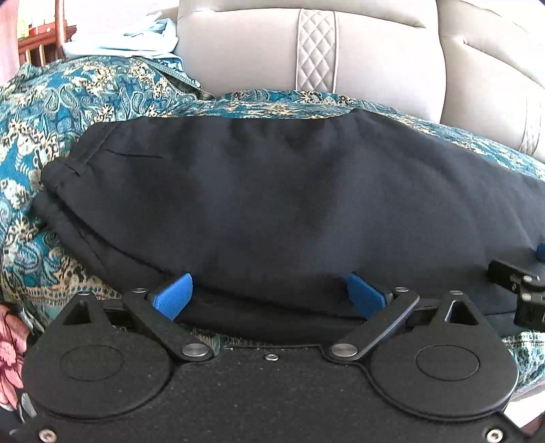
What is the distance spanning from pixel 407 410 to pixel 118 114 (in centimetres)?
45.1

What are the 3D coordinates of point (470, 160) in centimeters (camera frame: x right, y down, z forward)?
(24.8, -6.8, 24.0)

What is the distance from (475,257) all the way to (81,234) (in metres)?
0.31

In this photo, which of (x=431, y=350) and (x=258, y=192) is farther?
(x=258, y=192)

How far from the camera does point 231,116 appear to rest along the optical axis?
35.5 cm

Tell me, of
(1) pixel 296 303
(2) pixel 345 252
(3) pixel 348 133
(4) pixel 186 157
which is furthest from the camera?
(3) pixel 348 133

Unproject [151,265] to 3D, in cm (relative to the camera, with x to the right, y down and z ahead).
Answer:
(-7.9, 3.3, 15.2)

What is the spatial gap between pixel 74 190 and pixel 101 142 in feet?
0.27

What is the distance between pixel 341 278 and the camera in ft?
0.49

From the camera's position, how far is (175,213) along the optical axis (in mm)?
180

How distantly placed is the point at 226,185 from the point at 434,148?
0.786 feet

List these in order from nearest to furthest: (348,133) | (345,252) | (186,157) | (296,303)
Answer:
(296,303) → (345,252) → (186,157) → (348,133)

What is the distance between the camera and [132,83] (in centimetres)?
37.7

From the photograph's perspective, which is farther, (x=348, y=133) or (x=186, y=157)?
(x=348, y=133)

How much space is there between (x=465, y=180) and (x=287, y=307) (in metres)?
0.23

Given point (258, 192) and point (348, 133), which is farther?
point (348, 133)

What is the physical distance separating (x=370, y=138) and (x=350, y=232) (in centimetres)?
13.0

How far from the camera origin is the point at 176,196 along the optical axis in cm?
19.0

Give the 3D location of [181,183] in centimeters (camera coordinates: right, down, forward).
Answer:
(-7.3, -2.6, 19.9)

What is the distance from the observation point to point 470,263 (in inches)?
5.92

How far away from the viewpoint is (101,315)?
0.229 feet

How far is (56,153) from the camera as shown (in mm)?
224

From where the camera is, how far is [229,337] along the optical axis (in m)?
0.13
